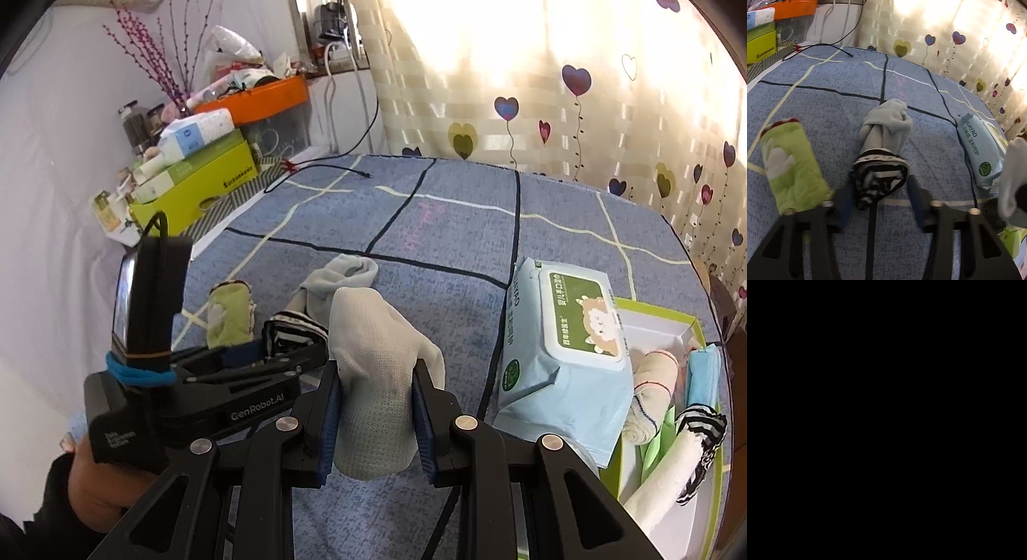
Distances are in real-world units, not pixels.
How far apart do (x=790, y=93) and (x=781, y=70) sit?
11.6 centimetres

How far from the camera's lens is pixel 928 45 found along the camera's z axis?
1.274 feet

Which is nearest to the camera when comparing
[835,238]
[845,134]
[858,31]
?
[835,238]

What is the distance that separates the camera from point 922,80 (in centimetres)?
34.9

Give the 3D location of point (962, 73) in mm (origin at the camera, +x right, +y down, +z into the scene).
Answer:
(370, -321, 505)

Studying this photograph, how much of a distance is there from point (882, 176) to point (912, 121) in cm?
13.6

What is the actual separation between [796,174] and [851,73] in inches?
9.36

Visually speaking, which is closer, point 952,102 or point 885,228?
point 885,228

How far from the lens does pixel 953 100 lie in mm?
348

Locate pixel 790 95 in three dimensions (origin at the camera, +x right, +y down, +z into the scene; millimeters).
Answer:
(-157, -76, 166)

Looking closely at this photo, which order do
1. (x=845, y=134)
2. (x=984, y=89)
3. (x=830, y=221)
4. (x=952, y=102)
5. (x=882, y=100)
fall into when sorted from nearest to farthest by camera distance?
(x=830, y=221) → (x=845, y=134) → (x=882, y=100) → (x=952, y=102) → (x=984, y=89)

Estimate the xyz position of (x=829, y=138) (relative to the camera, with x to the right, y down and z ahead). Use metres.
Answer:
(-0.068, -0.002, 0.148)

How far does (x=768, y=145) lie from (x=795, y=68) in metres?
0.233

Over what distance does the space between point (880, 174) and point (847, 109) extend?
12.2 centimetres

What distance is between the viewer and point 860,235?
0.097 metres

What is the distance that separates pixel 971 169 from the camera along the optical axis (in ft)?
0.642

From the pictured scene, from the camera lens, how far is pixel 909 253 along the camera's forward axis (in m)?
0.096

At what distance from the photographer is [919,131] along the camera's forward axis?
206 mm

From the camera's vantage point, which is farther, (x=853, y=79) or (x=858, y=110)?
(x=853, y=79)

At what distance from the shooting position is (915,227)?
11.6cm

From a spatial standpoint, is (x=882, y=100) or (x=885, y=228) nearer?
(x=885, y=228)

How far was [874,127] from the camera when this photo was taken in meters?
0.130

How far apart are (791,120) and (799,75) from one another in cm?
16.7
